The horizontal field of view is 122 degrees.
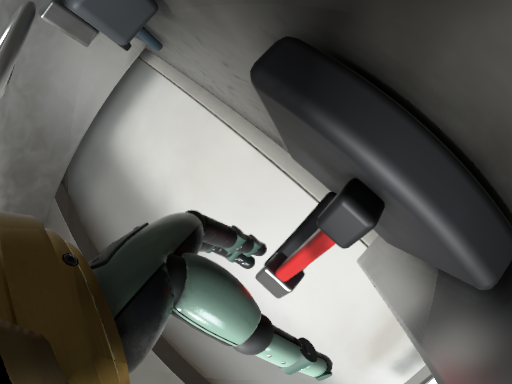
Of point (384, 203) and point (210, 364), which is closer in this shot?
point (384, 203)

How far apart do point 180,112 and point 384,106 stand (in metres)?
0.762

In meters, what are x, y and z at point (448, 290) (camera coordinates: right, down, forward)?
(0.110, 0.056, 0.097)

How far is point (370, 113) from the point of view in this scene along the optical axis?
2.86 inches

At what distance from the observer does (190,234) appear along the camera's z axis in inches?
3.73

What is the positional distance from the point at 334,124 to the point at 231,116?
19.68 inches

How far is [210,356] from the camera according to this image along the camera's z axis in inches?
25.58

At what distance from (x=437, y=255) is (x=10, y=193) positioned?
2.912ft

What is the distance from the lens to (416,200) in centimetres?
6.8

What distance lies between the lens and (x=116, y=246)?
6.5 cm

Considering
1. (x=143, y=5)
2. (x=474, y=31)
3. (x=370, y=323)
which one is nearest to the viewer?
(x=474, y=31)

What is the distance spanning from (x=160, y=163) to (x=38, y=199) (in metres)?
0.454

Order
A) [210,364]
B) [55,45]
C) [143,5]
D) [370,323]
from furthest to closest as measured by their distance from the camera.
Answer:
[210,364] → [370,323] → [55,45] → [143,5]

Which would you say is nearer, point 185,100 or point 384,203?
point 384,203

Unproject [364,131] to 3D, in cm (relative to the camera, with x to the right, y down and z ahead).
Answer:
(3.6, -2.0, 7.3)

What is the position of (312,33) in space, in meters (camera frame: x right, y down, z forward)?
(0.024, -0.067, 0.084)

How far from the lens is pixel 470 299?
0.076m

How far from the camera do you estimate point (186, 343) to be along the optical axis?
0.674 meters

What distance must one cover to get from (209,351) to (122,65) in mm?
910

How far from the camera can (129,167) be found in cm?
77.6

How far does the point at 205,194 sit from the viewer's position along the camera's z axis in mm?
689

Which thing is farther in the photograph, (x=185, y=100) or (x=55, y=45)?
(x=185, y=100)

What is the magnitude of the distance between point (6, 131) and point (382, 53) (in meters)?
0.729
